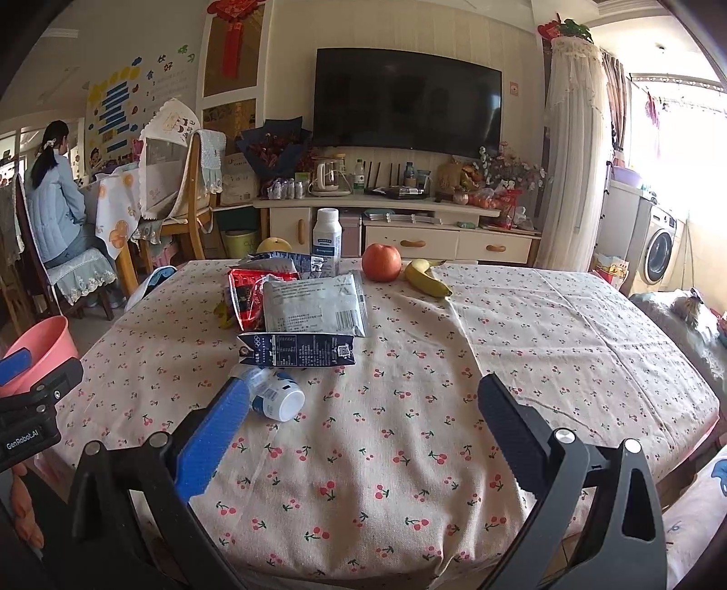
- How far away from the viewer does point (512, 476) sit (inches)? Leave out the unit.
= 7.6
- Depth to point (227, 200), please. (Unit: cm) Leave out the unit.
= 153.6
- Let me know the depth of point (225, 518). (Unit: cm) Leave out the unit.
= 15.2
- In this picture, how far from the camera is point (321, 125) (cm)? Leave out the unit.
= 146.6
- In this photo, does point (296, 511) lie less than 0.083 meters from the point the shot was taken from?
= No
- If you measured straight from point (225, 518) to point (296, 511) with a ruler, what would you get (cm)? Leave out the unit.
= 6.2
